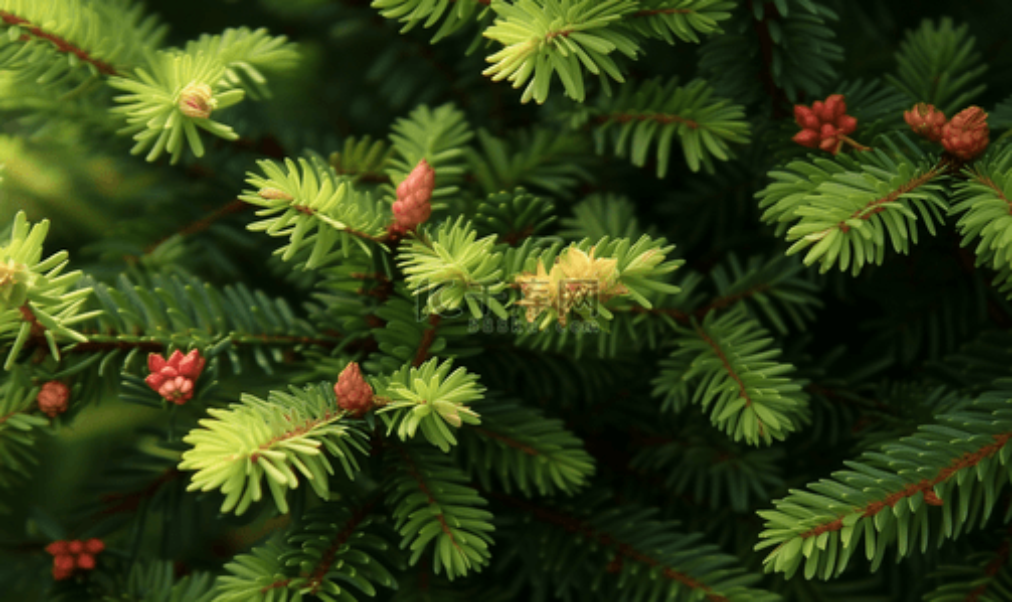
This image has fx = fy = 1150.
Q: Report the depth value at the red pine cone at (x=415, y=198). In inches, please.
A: 13.8 in.
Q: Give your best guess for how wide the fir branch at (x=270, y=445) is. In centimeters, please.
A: 3.2 cm or so.
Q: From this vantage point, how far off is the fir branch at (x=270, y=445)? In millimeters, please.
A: Depth: 317 mm.
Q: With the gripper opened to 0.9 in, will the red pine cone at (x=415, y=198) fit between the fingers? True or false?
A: true
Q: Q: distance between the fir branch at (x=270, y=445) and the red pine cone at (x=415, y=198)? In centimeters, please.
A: Around 8.7 cm, point to point.
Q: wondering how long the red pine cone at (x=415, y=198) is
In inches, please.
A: Around 0.9 in, longest side.
